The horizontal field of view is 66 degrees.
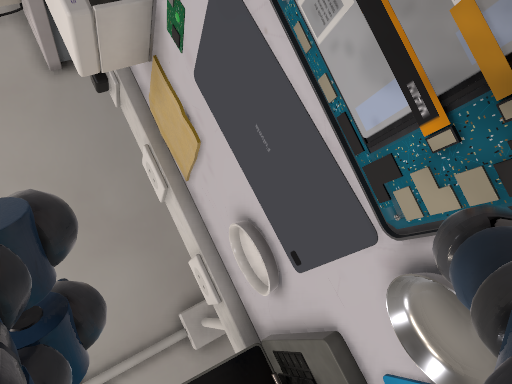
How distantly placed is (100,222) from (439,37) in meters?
0.91

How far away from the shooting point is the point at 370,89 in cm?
20.6

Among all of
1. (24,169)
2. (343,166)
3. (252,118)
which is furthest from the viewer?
(24,169)

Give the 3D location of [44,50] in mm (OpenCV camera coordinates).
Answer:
(-502, -336, 935)

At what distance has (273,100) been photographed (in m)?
0.30

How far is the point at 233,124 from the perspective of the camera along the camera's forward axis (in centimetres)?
38.7

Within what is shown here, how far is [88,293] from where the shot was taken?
4.50 inches

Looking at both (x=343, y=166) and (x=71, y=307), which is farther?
(x=343, y=166)

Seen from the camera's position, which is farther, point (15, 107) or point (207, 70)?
point (15, 107)

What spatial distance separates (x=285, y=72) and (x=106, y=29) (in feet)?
0.91

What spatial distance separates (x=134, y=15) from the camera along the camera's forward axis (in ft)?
1.48

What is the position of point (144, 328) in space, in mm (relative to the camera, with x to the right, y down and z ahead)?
(-257, 315, 908)

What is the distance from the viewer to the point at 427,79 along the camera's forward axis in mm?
174

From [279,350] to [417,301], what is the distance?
0.903ft

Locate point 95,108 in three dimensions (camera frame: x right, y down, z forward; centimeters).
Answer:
(-41.7, -21.7, 102.2)

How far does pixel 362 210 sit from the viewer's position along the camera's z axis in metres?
0.26

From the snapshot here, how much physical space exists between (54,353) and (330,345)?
294mm

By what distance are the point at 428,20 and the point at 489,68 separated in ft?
0.11

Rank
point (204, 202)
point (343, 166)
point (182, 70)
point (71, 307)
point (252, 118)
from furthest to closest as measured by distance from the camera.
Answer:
point (204, 202) > point (182, 70) > point (252, 118) > point (343, 166) > point (71, 307)

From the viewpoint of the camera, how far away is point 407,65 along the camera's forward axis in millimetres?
181

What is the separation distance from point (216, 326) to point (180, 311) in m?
0.21

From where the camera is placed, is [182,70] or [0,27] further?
[0,27]

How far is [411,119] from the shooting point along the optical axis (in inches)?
7.55
